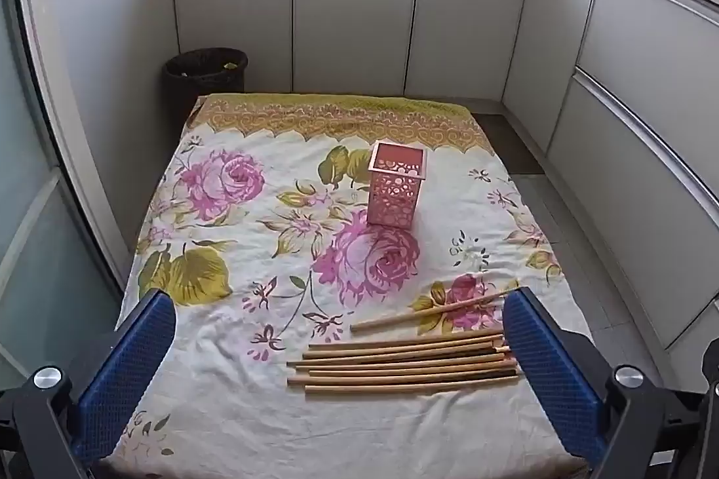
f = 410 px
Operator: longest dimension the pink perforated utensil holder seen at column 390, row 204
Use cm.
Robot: 12.1 cm
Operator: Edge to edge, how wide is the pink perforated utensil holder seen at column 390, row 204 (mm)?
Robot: 69 mm
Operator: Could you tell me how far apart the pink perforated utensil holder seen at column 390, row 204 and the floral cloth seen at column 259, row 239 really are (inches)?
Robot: 7.6 in
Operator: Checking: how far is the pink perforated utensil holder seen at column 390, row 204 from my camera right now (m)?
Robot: 0.576 m
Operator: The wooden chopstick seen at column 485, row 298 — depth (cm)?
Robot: 48.8 cm
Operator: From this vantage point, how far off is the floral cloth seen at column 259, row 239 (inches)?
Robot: 22.2 in
